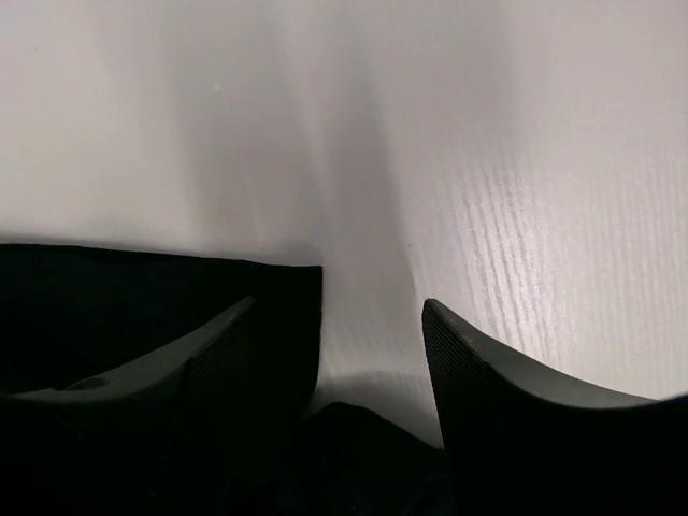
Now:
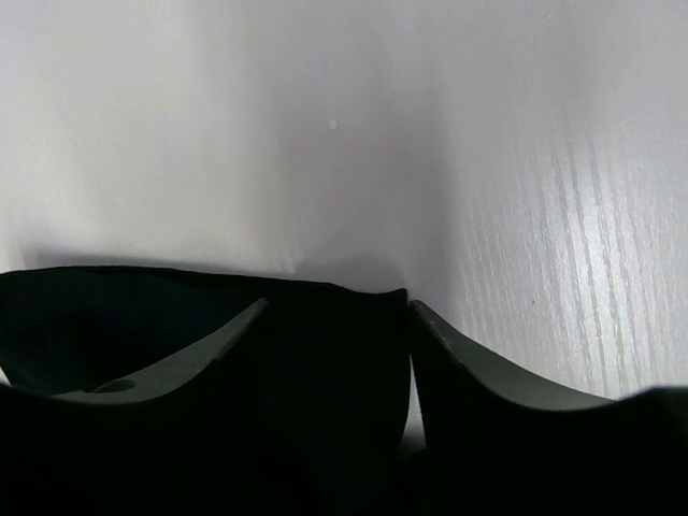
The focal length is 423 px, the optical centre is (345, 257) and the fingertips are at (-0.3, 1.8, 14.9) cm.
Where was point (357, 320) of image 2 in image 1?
[271, 291]
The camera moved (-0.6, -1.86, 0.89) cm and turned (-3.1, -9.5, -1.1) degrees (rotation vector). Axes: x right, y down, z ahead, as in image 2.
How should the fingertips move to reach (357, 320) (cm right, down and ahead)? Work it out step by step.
Same point in image 1: (271, 291)
Lens distortion: small
Corrected for the turn = (271, 291) rotated by (3.1, 9.5, 1.1) degrees = (342, 267)
Shift in y = 267 - 320 = -53 px
Pixels from centre = 267 - 257 = 10 px
Depth = (focal length × move down - pixels from centre × move ahead) / shift = (423 × (-1.86) - 10 × 0.89) / (-53) = (-786.78 - 8.9) / (-53) = -795.68 / (-53) = 15.0 cm
Right of the camera = (x - centre x) × depth / focal length = (357 - 345) × 15.0 / 423 = 0.4 cm
Down from the camera = (y - centre y) × depth / focal length = (320 - 257) × 15.0 / 423 = 2.2 cm
From the fingertips = (right, down, depth) - fingertips = (0.4, 2.2, 15.0) - (-0.3, 1.8, 14.9) = (0.7, 0.4, 0.1) cm
Is that point where the fingertips would close? yes
